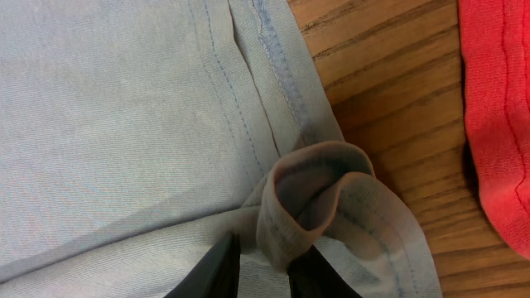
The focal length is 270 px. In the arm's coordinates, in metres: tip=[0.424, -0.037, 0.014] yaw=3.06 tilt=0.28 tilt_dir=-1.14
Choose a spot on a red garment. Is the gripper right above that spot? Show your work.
Red garment: at (493, 19)
Where the gripper would land: (269, 220)
Offset right in the picture ≈ 0.074 m
Offset up in the picture ≈ 0.077 m
Picture right, in the arm's axes = (cos(yaw), sin(yaw)) = (cos(3.06), sin(3.06)) = (-0.997, 0.082)
Picture up, in the arm's axes = (-sin(yaw), cos(yaw)) = (-0.082, -0.997)
Move = offset right × picture right + offset up × picture up = 0.074 × (-0.997, 0.082) + 0.077 × (-0.082, -0.997) = (-0.080, -0.071) m
Target = tip + move = (0.424, -0.037) + (-0.080, -0.071) = (0.344, -0.108) m
Distance to move = √((-0.080)² + (-0.071)²) = 0.107 m
Lined up (within 0.02 m)? 0.107 ≥ 0.02, so no
